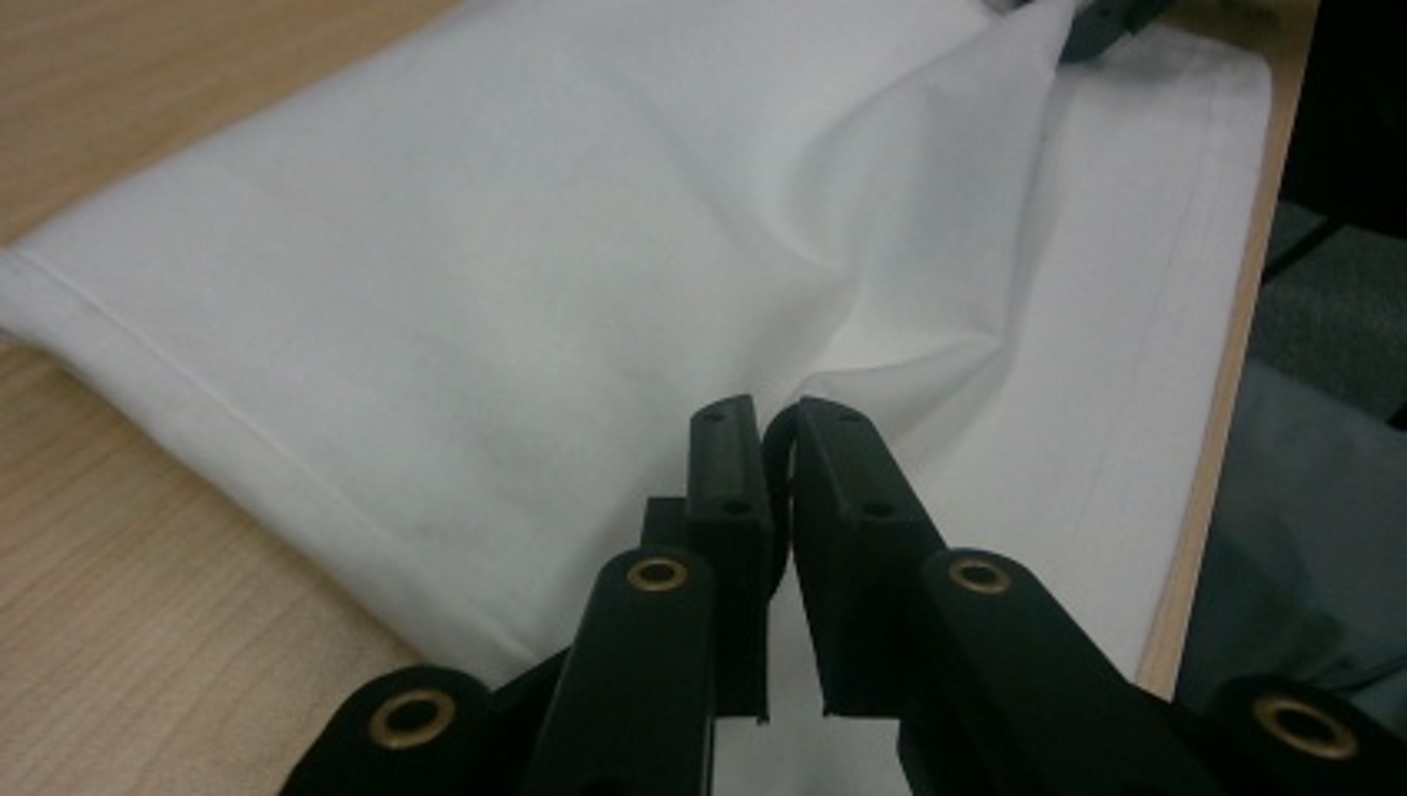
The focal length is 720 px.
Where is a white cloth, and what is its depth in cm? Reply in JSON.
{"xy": [618, 210], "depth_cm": 18.2}
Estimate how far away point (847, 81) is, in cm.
22.9
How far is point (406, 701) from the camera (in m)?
0.058
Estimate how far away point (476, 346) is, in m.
0.152
